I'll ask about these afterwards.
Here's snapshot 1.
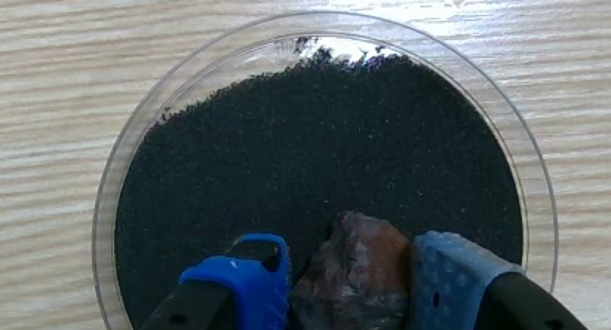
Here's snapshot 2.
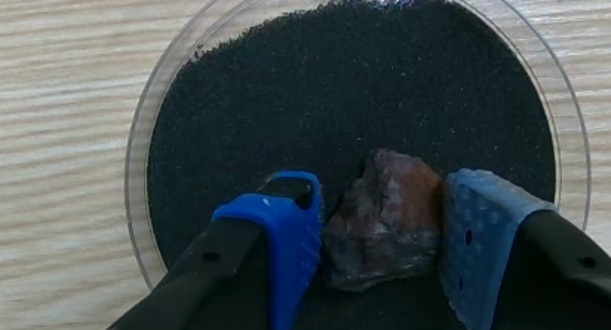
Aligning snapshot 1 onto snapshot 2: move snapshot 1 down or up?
up
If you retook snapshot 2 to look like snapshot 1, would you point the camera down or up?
up
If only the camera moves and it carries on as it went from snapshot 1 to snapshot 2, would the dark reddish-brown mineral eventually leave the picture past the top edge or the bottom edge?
the top edge
